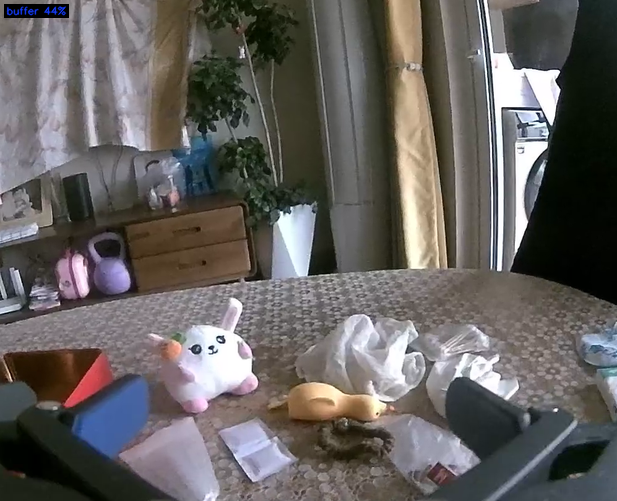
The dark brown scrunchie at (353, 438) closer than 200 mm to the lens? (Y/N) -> N
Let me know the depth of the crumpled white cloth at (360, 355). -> ~529 mm
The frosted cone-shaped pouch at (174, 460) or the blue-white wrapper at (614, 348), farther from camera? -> the blue-white wrapper
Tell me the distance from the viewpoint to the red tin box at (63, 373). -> ~560 mm
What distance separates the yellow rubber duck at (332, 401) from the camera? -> ~462 mm
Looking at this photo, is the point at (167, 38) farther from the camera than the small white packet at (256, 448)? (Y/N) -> Y
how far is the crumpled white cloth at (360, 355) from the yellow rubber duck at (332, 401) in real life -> ~84 mm
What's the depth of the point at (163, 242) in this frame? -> ~1875 mm
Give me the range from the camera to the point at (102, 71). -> ~1828 mm
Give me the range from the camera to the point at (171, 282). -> ~1922 mm
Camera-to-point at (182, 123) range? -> ~1943 mm
